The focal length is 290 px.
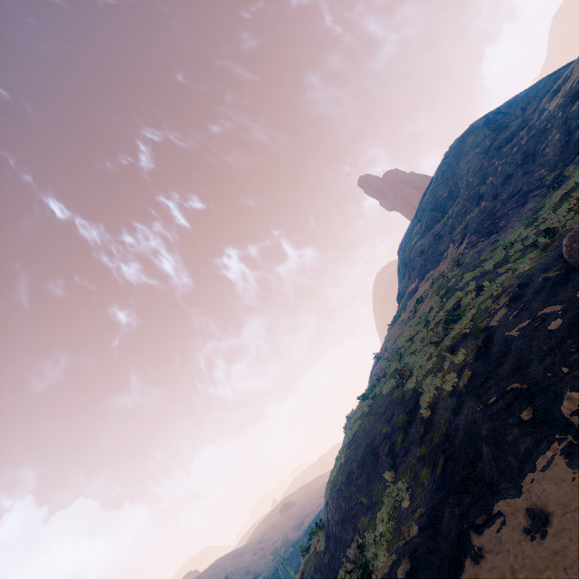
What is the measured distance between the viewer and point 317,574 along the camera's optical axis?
1357cm

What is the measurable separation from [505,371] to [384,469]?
22.7 feet

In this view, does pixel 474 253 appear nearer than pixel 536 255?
No

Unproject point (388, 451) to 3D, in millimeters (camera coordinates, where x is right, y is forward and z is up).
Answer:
(4523, 13219, -7415)

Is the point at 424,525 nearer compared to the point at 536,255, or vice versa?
the point at 424,525

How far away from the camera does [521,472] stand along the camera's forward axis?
752cm

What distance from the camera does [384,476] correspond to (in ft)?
41.5

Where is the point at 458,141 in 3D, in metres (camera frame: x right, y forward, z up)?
(25.39, 43.56, 22.26)

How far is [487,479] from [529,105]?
1701 inches

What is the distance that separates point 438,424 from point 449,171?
44.9 m

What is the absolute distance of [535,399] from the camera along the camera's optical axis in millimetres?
8125

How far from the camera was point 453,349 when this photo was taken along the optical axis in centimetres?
1277

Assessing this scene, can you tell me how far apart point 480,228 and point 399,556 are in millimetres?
26568

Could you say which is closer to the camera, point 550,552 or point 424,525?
point 550,552

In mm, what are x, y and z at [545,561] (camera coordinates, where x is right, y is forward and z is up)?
(5045, 5715, -5367)

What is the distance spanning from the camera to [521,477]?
7.46 m

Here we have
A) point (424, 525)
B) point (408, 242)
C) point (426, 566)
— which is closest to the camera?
point (426, 566)

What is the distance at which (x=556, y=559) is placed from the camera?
5535 millimetres

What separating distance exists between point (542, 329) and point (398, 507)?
7.92 metres

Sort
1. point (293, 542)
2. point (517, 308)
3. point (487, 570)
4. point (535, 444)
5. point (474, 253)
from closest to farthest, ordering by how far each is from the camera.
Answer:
point (487, 570)
point (535, 444)
point (517, 308)
point (474, 253)
point (293, 542)

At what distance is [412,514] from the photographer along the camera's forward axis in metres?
9.71

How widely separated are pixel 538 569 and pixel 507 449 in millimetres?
2828

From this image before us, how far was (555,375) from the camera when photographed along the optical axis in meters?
8.06
